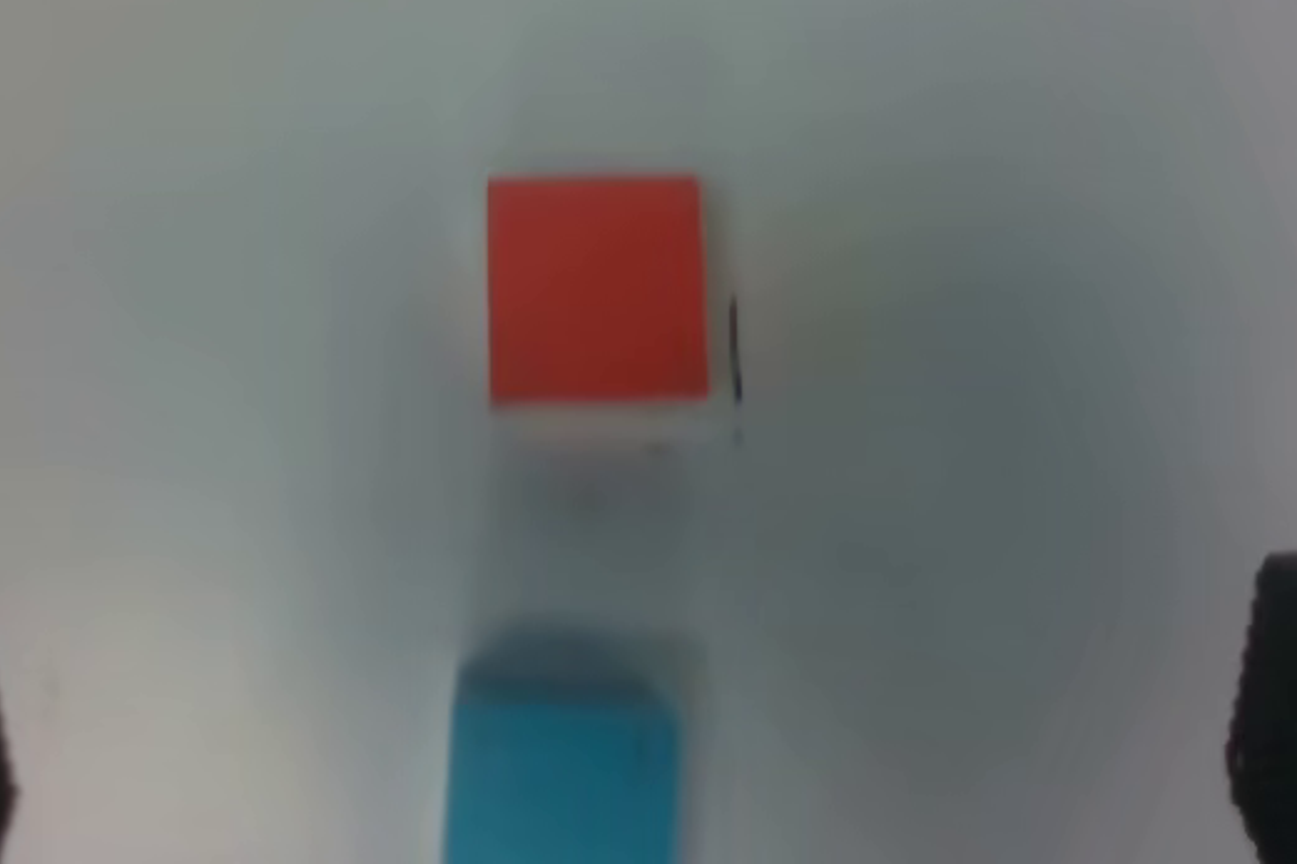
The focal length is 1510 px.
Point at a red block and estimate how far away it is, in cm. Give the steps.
Location: (601, 292)
Opposite edges: (597, 175), (597, 404)
Size in the image = 404 - 175 = 229 px
Real size: about 4.2 cm
Depth = focal length * real size / size in the image = 1510 * 4.2 / 229 = 27.7 cm
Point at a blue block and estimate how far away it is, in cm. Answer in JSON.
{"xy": [566, 760], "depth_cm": 26.2}
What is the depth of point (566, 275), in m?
0.272
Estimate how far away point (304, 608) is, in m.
0.295
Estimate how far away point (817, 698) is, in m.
0.297
